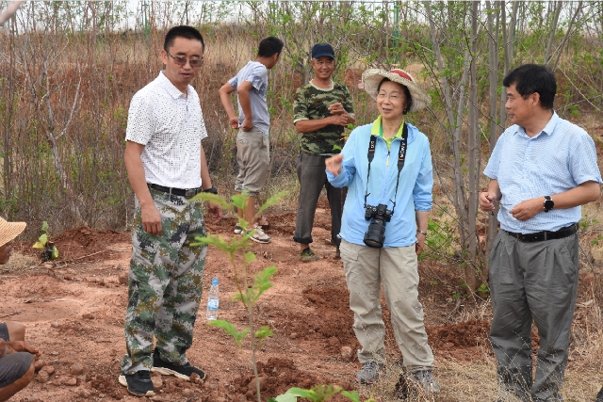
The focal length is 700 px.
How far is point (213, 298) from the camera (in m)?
5.553
